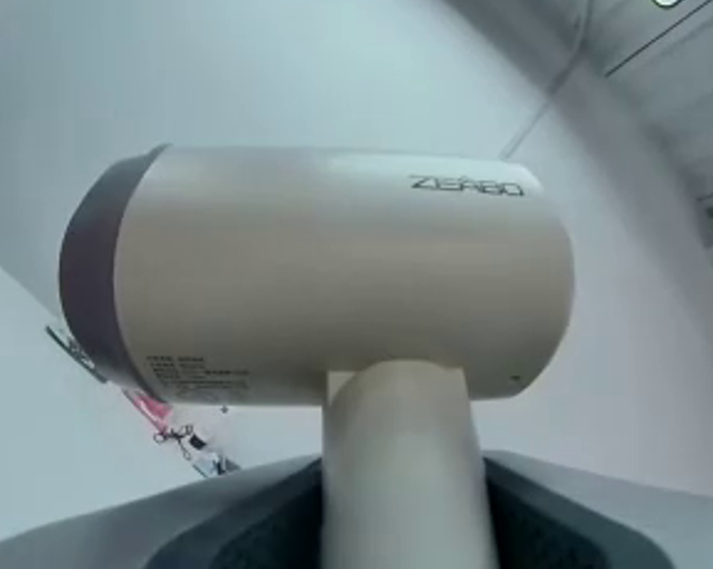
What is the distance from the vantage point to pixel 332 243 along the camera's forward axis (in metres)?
0.092

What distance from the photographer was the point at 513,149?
0.981 metres

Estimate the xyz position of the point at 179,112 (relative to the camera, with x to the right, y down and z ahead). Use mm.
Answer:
(-419, -398, 792)

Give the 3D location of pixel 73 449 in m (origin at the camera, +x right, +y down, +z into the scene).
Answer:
(-0.360, 0.208, 0.397)

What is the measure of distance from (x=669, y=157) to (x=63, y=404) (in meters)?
1.968

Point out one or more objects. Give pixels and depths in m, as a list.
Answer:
- hair dryer (320, 273): 0.092 m

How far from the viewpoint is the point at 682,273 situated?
1.104 metres

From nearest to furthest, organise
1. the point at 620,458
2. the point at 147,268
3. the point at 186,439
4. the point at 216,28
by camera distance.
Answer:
1. the point at 147,268
2. the point at 186,439
3. the point at 216,28
4. the point at 620,458

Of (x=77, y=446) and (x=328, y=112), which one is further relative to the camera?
(x=328, y=112)

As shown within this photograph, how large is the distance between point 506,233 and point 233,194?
0.073 m

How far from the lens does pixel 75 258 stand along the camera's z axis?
9.8 cm

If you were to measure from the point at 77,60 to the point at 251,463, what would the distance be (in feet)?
3.433

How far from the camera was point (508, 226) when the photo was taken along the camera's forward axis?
93 millimetres

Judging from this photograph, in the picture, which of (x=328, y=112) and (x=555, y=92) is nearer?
(x=328, y=112)

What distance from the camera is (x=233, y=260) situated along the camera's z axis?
0.303ft

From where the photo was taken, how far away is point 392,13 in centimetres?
95.5

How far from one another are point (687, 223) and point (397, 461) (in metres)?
1.702

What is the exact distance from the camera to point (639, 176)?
1.106m
